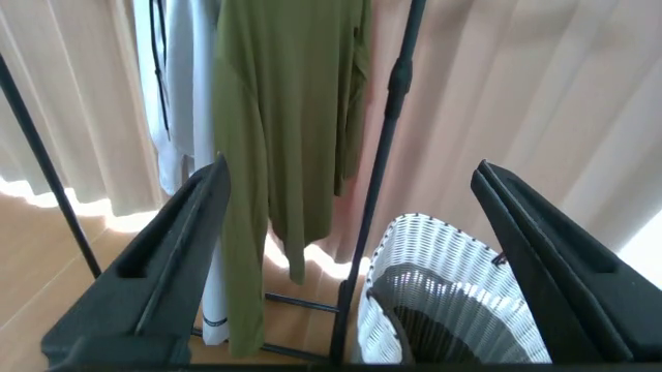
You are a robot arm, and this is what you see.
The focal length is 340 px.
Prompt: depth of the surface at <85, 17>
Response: Approximately 74.9cm.

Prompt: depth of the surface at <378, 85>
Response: Approximately 83.6cm.

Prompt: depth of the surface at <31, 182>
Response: Approximately 115.8cm.

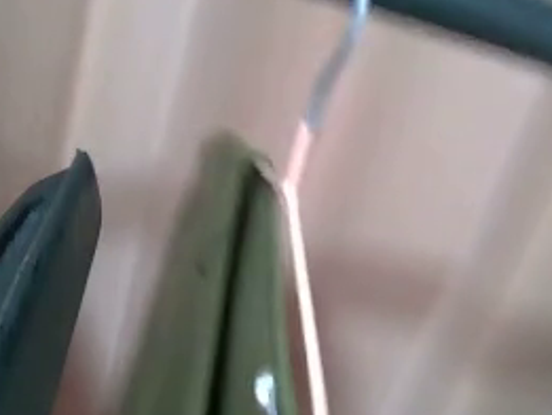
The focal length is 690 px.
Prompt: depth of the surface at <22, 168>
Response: Approximately 56.4cm.

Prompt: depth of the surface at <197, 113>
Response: Approximately 53.6cm.

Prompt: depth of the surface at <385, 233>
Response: Approximately 56.8cm.

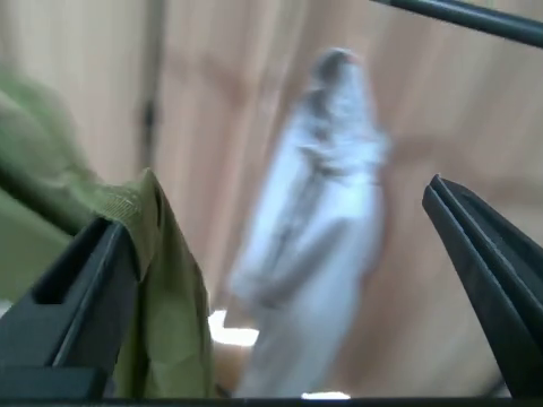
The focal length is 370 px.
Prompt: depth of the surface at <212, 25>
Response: Approximately 79.6cm.

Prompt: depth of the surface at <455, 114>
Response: Approximately 69.2cm.

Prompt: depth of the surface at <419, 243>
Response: Approximately 84.5cm.

